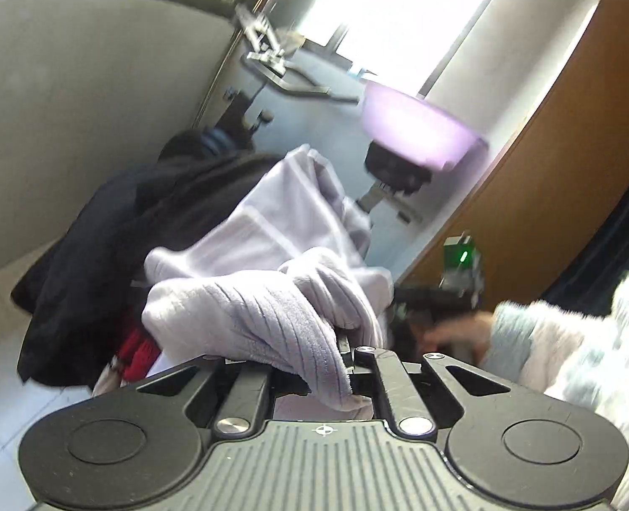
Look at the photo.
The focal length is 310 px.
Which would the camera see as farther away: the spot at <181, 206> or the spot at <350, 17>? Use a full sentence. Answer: Of the spot at <181, 206> and the spot at <350, 17>, the one farther from the camera is the spot at <350, 17>.
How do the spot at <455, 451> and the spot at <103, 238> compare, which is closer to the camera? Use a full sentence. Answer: Of the spot at <455, 451> and the spot at <103, 238>, the one in front from the camera's view is the spot at <455, 451>.
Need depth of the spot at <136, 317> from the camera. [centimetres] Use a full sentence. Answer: The distance from the camera to the spot at <136, 317> is 30.5 cm.
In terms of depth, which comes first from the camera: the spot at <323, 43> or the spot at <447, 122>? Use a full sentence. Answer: Of the spot at <323, 43> and the spot at <447, 122>, nearest the camera position is the spot at <447, 122>.
